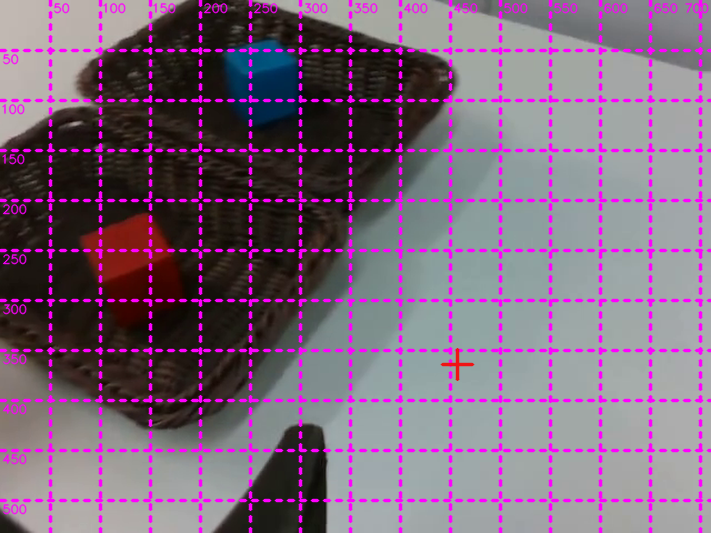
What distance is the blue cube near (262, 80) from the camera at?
About 58.4 cm.
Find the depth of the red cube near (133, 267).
44.4 cm, roughly.
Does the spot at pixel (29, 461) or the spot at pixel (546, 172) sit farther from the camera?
The spot at pixel (546, 172) is more distant.
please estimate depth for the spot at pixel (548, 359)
46.0 cm or so.
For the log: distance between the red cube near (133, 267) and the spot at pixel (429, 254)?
Around 22.0 cm, point to point.
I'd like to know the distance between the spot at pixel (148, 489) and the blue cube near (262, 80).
Best guess: 34.9 cm.
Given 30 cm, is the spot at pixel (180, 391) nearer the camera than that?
No.
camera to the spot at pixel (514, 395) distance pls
The camera is 44.2 cm from the spot at pixel (514, 395).
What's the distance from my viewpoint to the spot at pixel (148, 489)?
I'd say 40.8 cm.
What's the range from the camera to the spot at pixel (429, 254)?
I'd say 52.8 cm.
